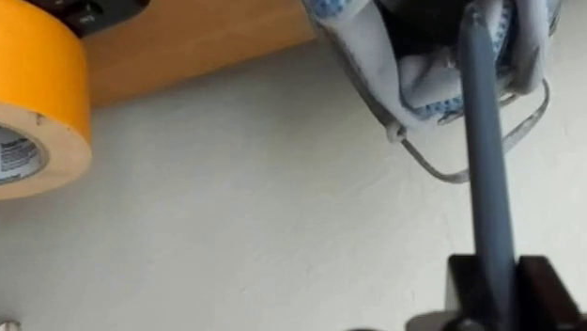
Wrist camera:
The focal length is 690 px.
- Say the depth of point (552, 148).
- 39.2 cm.
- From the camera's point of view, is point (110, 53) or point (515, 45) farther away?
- Point (110, 53).
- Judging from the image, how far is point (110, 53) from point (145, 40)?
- 2.2 cm.
